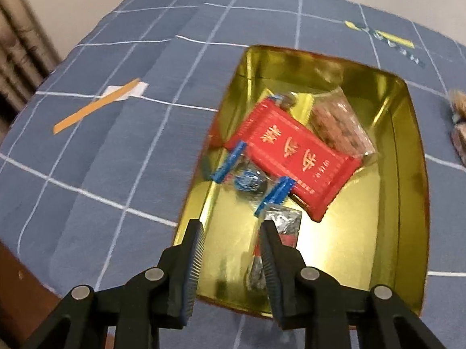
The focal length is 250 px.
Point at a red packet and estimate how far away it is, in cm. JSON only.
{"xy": [282, 147], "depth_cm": 20.3}
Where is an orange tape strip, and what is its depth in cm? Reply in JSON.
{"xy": [94, 105], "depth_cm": 28.1}
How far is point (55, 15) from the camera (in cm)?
56.6
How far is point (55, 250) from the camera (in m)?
0.191
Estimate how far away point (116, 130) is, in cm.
24.8
